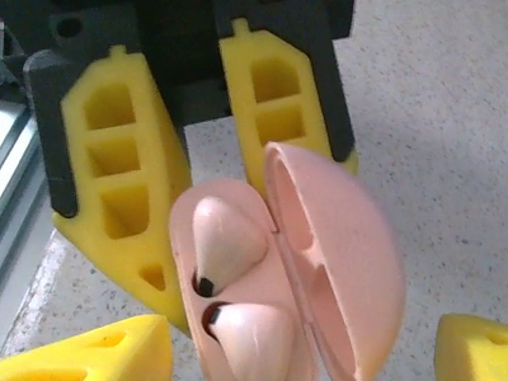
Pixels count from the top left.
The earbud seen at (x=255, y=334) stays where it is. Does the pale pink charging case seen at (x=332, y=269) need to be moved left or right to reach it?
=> Left
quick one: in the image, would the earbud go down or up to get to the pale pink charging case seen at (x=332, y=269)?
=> Up
